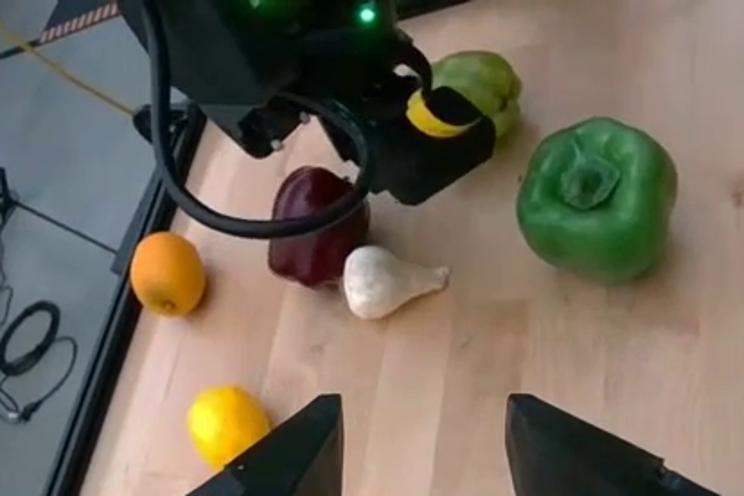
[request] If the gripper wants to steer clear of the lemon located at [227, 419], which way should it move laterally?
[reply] right
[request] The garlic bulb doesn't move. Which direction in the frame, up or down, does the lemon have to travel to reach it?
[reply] up
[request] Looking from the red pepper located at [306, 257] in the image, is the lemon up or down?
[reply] down
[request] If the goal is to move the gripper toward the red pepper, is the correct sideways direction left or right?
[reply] left
